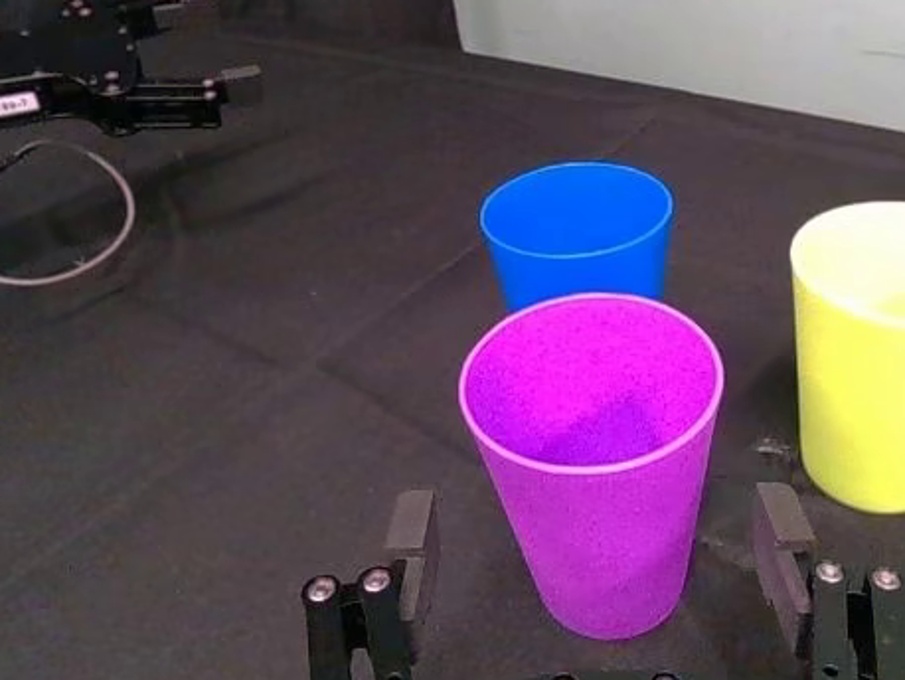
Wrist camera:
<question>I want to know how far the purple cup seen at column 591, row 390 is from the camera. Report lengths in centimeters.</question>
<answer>22.7 centimeters</answer>
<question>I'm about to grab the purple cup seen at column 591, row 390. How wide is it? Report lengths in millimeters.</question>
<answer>56 millimeters</answer>
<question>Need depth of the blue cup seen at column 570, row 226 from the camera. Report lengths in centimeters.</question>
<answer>29.5 centimeters</answer>
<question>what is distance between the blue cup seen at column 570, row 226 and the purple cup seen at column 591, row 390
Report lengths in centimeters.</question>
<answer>8.6 centimeters</answer>
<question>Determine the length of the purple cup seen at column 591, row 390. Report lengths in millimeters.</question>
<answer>88 millimeters</answer>
